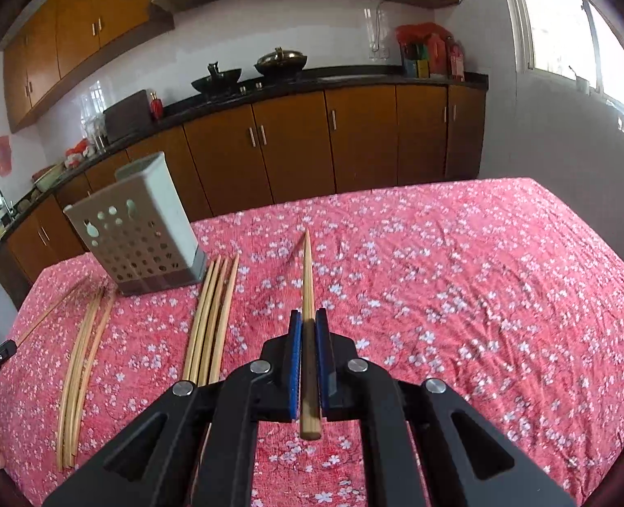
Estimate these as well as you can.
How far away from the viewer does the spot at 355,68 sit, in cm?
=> 148.9
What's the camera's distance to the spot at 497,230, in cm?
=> 28.1
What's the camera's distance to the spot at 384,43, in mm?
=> 1376
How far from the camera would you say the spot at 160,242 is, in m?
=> 0.229
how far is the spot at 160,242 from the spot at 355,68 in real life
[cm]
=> 192.3
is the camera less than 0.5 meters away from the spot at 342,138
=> no
